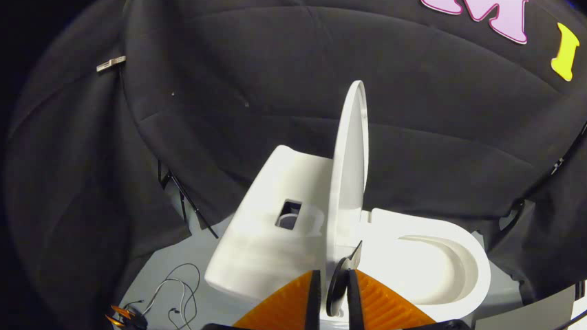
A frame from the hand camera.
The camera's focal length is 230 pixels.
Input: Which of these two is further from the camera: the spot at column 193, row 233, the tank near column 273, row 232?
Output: The spot at column 193, row 233
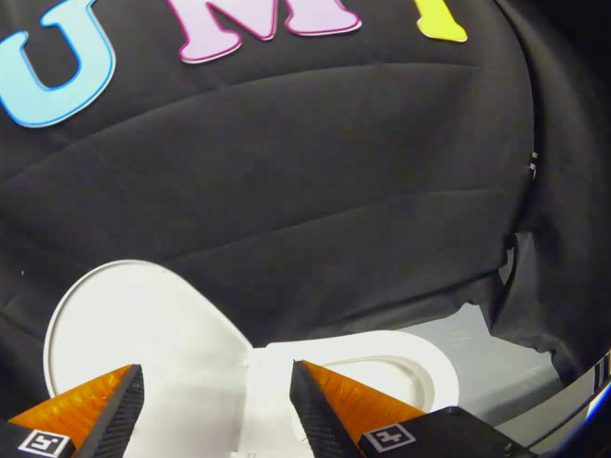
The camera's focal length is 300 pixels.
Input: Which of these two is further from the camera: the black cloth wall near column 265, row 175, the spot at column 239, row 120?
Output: The black cloth wall near column 265, row 175
